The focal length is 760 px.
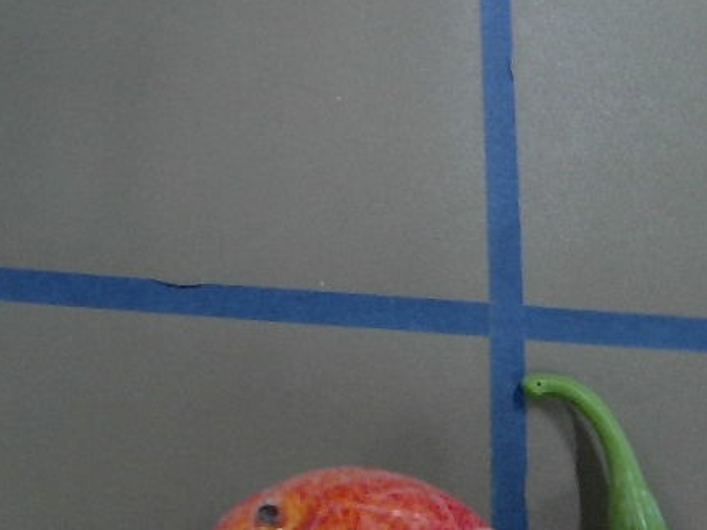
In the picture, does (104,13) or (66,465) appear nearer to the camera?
(66,465)

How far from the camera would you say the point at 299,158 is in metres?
0.232

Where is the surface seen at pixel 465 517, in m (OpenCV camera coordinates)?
(0.023, 0.052, 0.161)

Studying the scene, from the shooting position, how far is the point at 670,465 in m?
0.216

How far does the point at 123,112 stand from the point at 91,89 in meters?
0.014

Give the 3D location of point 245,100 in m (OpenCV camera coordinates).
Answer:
(-0.034, -0.052, 0.236)

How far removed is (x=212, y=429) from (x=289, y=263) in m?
0.052

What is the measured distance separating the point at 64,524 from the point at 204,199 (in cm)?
9.8

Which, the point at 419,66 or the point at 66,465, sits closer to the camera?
the point at 66,465

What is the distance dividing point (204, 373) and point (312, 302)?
37mm

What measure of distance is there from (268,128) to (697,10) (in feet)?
0.480

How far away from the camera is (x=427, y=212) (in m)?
0.230

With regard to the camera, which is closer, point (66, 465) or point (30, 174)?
point (66, 465)

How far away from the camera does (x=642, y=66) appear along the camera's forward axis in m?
0.246

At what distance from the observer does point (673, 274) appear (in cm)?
23.0

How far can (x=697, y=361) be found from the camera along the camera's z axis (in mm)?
223

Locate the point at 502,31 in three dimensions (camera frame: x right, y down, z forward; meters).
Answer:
(0.048, -0.076, 0.247)

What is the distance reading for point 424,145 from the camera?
0.235 m

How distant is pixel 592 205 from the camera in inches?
9.20

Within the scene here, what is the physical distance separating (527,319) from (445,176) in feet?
0.160

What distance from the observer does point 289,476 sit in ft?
0.684
